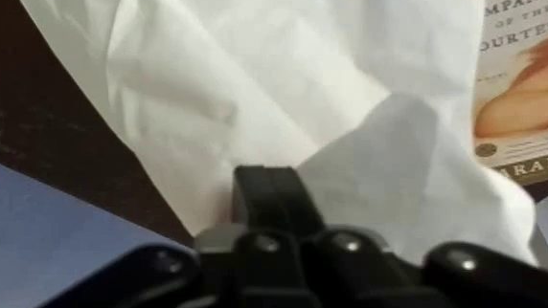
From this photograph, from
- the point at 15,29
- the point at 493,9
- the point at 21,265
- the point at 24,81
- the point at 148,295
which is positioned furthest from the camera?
the point at 21,265

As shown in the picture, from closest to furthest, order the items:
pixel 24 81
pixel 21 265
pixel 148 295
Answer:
pixel 148 295
pixel 24 81
pixel 21 265

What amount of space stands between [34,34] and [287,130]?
29.9 centimetres

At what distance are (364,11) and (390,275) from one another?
99mm

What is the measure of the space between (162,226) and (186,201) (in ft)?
1.309

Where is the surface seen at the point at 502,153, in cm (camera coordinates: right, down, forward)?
(14.2, -0.1, 48.1)

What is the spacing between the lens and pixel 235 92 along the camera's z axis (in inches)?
7.24

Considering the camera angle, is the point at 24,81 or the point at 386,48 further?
the point at 24,81

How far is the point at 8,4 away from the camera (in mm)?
415

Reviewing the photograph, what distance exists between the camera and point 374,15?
0.201 meters

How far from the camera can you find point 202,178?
18.3 centimetres

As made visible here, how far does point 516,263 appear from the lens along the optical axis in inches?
5.10

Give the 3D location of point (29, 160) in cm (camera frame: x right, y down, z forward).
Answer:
(-18.2, 0.5, 50.5)

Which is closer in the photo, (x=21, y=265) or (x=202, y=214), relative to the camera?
(x=202, y=214)

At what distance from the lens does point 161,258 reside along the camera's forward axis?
118 millimetres

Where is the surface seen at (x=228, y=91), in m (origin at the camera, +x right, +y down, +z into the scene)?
(-0.012, -0.016, 0.183)

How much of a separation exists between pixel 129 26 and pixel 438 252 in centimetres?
9.8

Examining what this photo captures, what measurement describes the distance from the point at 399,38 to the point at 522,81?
0.260 m

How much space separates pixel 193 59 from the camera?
183 millimetres

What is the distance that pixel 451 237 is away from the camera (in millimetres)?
182

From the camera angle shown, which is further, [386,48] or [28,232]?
[28,232]

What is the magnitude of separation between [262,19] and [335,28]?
2.1 centimetres

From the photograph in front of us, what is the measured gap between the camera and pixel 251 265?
0.122 meters
